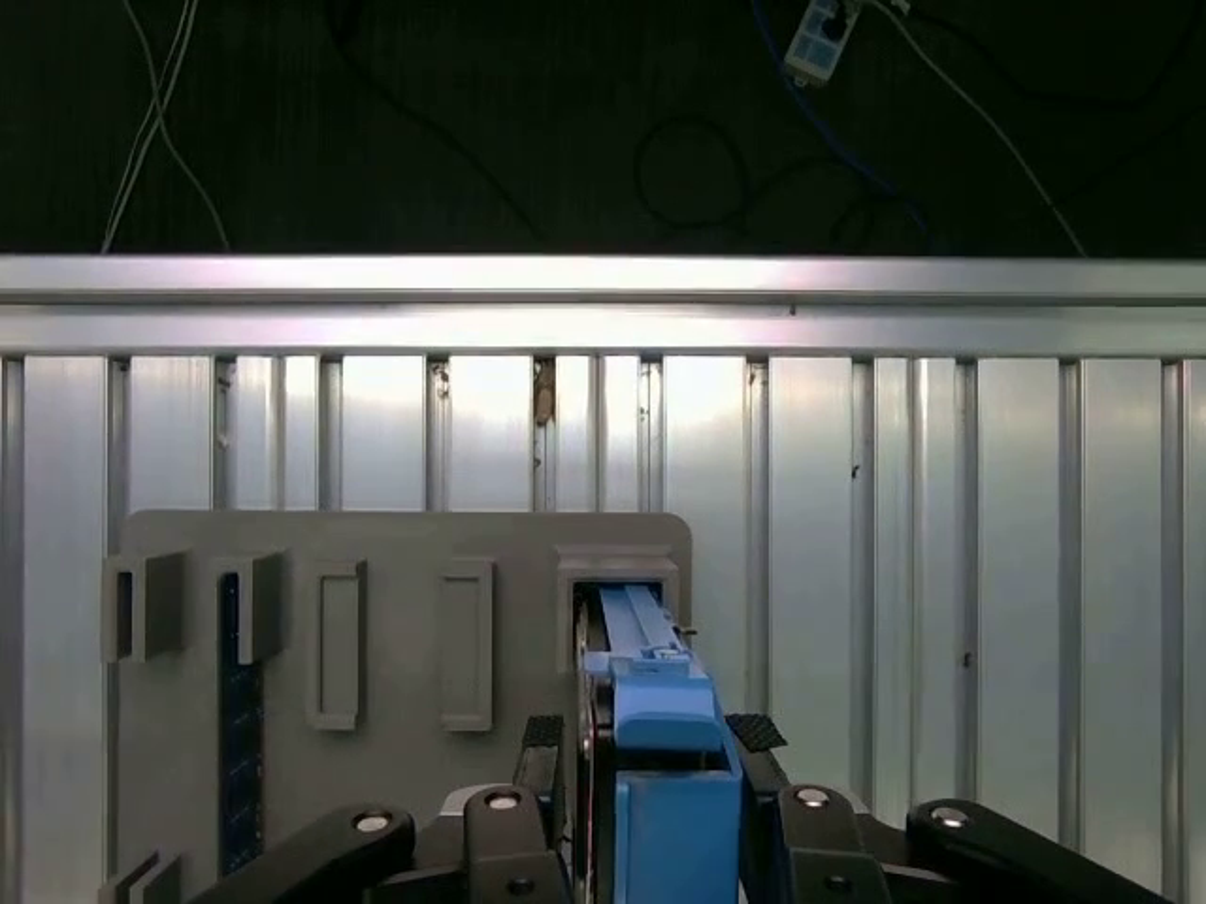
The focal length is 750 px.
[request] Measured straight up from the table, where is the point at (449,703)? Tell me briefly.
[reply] Its height is 1.7 centimetres.
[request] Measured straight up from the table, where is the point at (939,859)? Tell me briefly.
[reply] Its height is 17.6 centimetres.
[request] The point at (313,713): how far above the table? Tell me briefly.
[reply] It's 1.9 centimetres up.
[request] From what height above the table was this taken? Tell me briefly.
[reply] It's 28.1 centimetres up.
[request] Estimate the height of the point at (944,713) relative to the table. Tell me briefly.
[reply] It's 0.0 centimetres up.
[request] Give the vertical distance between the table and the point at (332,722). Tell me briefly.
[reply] It's 2.0 centimetres up.
